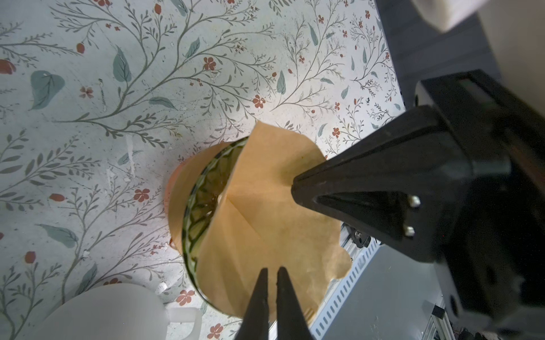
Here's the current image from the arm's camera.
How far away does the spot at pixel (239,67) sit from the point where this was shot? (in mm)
257 millimetres.
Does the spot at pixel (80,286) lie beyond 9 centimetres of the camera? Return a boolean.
True
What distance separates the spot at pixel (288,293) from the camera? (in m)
0.08 metres.
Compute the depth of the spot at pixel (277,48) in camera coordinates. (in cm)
29 centimetres.
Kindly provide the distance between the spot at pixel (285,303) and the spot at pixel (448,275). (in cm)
7 centimetres.
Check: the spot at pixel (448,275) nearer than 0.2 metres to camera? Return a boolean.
True
